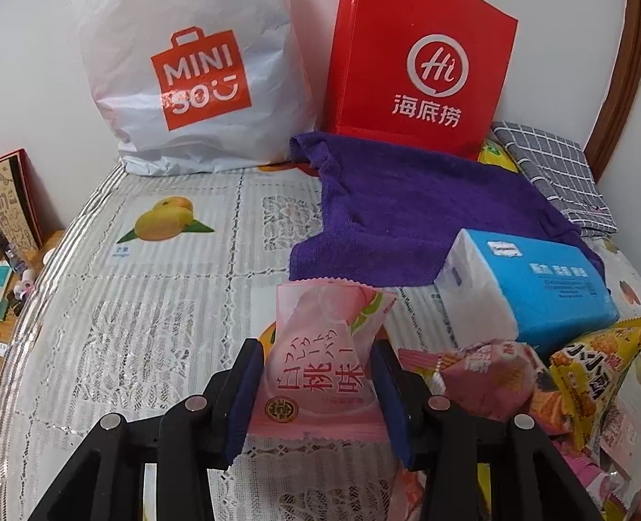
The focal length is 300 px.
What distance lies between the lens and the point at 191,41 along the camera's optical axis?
202 millimetres

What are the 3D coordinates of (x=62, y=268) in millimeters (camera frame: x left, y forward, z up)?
(216, 180, -4)

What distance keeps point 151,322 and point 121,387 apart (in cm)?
4.8

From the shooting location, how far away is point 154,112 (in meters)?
0.240

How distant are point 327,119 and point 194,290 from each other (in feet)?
0.955

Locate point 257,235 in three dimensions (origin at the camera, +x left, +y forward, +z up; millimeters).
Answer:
(51, 235, 20)

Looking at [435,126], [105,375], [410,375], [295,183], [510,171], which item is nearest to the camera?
[410,375]

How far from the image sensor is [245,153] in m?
0.309

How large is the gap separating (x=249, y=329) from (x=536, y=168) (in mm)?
481

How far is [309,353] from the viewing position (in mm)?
100

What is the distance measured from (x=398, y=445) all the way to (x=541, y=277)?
15.4 cm

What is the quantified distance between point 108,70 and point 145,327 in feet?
0.873

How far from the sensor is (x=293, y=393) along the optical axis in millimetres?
92

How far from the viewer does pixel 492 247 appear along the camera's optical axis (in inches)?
6.64

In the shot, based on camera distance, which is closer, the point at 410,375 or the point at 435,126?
the point at 410,375

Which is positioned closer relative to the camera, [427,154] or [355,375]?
[355,375]

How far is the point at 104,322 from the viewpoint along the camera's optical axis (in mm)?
155

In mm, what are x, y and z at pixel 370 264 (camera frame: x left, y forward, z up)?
(-34, 197, -3)

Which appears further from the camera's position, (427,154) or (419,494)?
(427,154)

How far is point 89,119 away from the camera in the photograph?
0.333 m

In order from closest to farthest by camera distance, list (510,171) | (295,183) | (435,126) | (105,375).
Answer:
(105,375) < (295,183) < (435,126) < (510,171)

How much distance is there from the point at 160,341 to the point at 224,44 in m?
0.256

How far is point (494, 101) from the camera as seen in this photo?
0.315 m
